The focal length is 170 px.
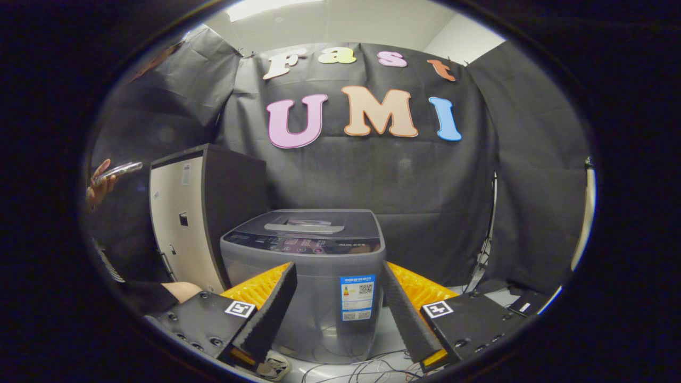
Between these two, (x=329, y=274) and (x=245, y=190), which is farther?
(x=245, y=190)

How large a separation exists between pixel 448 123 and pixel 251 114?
1011 millimetres

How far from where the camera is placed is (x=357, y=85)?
26.12 inches

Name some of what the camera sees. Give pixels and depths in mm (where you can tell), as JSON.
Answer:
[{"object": "sticker", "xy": [357, 297], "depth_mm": 276}, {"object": "washing machine", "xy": [306, 276], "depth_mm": 268}, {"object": "tall cabinet", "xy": [197, 213], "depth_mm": 276}, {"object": "phone", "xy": [119, 170]}, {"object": "shoe", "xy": [276, 367]}]

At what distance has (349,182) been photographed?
2.347 feet

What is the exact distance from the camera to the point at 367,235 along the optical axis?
357 mm

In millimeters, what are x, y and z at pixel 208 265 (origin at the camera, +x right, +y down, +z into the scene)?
(-320, 180, 288)

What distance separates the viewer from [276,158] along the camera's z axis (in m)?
0.720

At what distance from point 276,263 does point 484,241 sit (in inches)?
44.37

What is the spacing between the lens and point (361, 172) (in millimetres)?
711

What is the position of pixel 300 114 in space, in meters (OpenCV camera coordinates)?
(-0.203, -0.442, 0.699)

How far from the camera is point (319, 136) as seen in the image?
0.701m

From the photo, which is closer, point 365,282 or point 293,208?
point 365,282

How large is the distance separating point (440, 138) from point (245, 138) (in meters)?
0.950

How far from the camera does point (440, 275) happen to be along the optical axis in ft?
2.557

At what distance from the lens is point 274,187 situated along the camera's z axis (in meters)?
0.726

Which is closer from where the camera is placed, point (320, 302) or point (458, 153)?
point (320, 302)

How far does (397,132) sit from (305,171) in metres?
0.445
